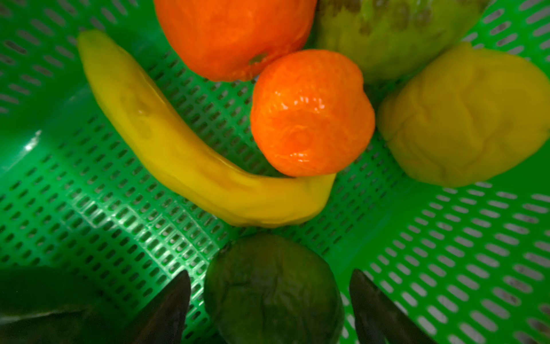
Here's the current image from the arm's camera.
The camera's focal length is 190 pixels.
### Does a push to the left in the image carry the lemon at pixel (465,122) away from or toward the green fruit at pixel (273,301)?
toward

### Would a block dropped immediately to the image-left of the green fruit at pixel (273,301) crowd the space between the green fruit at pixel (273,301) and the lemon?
no

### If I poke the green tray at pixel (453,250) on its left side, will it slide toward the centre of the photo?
no

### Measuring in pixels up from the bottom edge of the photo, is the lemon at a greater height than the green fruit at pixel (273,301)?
yes

